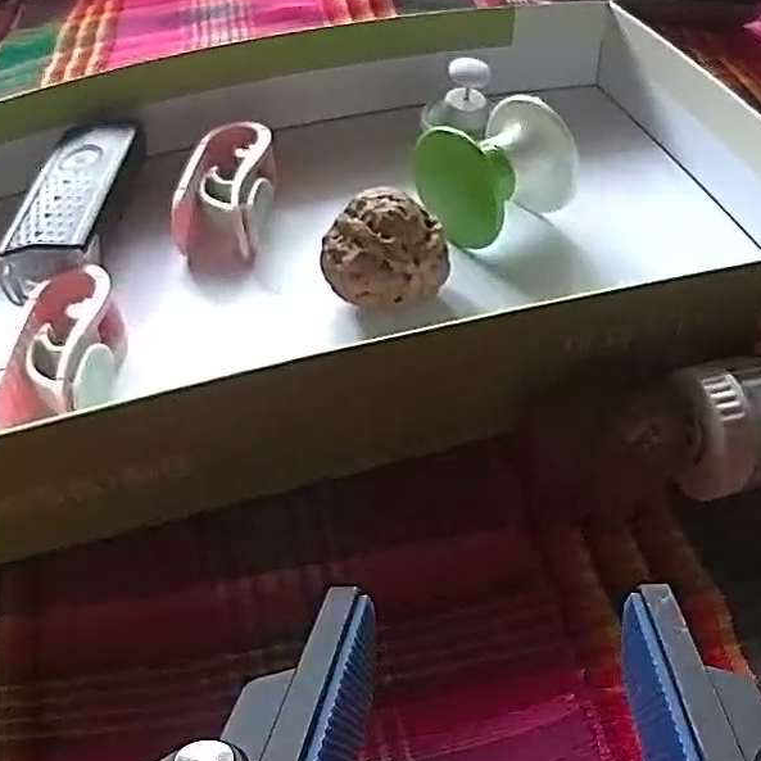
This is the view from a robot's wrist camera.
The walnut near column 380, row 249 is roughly 2.8 centimetres across.
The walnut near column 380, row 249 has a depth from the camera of 16.7 centimetres.
